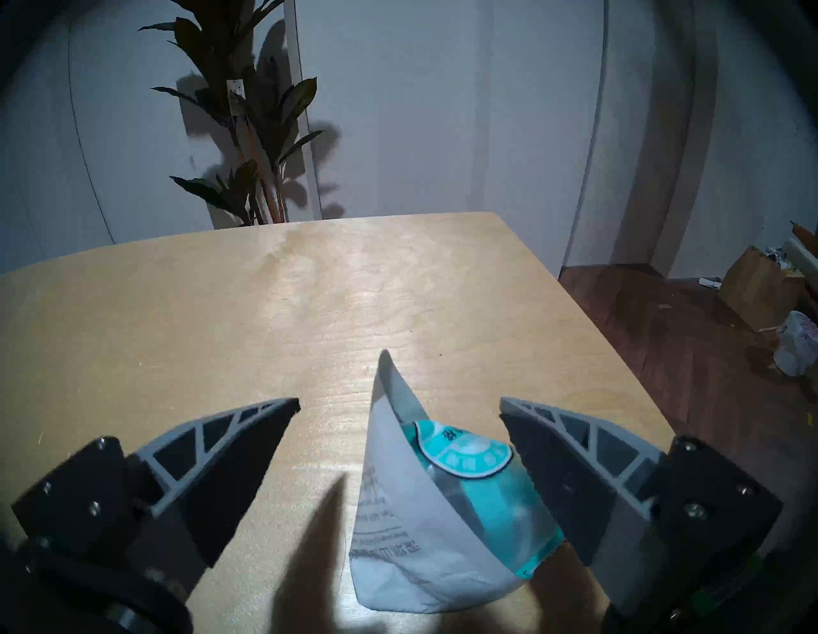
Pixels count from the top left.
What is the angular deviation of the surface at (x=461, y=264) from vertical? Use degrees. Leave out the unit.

90

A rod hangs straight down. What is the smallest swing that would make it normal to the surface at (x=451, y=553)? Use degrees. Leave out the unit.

65

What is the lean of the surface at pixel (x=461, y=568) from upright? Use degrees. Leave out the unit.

27

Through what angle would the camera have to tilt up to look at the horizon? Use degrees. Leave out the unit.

37

